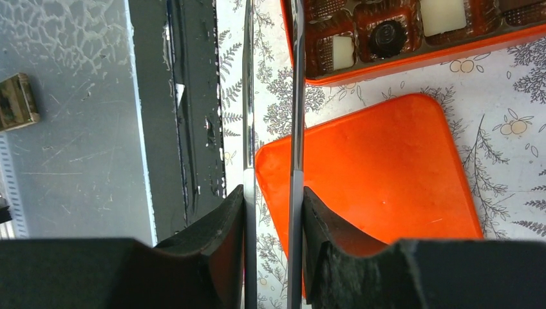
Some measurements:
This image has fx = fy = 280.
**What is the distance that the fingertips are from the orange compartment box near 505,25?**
6.7 in

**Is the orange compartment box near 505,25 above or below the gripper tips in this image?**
above

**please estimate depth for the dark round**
8.6 in

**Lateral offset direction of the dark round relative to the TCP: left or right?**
right

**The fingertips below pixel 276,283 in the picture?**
no

